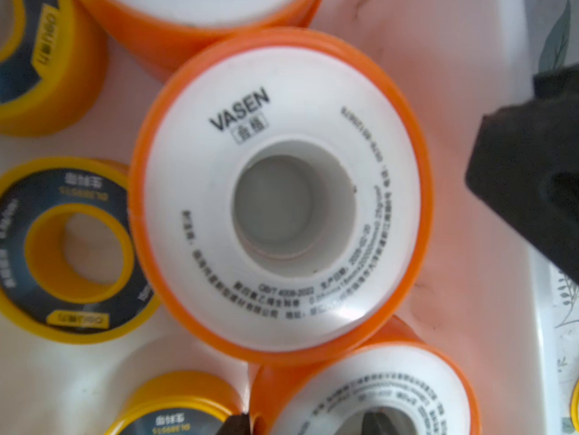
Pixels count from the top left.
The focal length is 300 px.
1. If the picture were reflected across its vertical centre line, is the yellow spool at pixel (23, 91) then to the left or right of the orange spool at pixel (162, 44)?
right
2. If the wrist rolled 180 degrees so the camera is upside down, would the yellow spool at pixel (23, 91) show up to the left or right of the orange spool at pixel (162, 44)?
right
